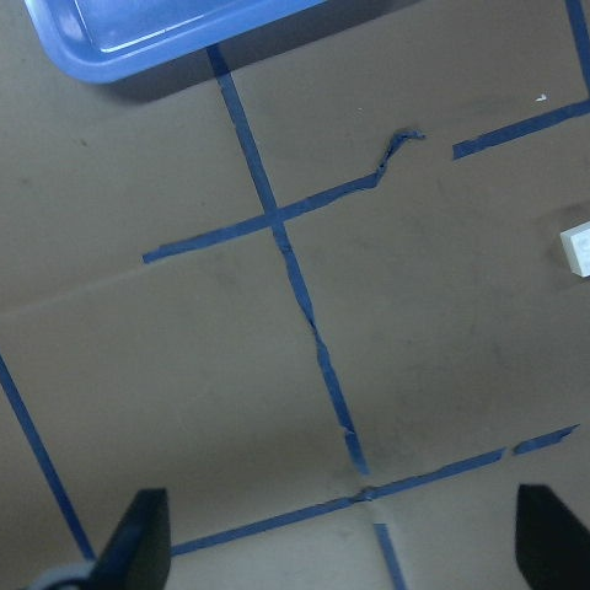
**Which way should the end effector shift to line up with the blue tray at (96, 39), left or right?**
left

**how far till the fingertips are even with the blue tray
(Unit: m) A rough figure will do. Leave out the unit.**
0.25

